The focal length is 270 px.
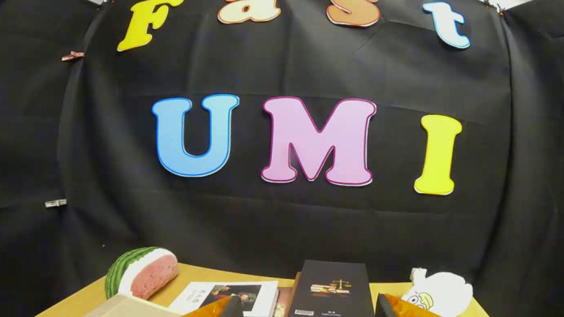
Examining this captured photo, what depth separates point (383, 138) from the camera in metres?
0.868

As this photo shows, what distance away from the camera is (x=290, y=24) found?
90.7cm

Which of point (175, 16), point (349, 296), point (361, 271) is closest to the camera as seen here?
point (349, 296)

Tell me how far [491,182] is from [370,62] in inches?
28.26

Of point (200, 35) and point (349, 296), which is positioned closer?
point (349, 296)

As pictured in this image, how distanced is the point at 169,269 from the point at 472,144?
118.4 cm

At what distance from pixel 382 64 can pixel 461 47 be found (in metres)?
0.394

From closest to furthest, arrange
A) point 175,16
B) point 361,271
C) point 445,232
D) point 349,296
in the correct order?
point 349,296 < point 361,271 < point 445,232 < point 175,16

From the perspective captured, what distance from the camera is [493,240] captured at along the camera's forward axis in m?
0.821

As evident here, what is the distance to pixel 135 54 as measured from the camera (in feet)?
3.188

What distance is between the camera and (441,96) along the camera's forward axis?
2.773 ft

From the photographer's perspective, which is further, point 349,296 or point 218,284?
point 218,284

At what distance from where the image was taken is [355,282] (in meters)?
0.548

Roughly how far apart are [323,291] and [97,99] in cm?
123.6

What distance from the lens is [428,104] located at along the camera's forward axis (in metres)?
0.850

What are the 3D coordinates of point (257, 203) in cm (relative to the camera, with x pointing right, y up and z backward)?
(-8.8, -17.7, -92.1)

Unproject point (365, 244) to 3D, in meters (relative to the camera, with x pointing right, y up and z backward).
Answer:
(0.298, -0.352, -0.877)

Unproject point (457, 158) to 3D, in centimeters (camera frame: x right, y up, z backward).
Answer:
(64.5, 2.0, -83.8)

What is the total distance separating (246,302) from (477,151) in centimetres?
99.2

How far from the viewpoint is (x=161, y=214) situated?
3.129 ft

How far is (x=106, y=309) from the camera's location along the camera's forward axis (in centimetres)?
32.6

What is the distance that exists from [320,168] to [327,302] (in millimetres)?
524
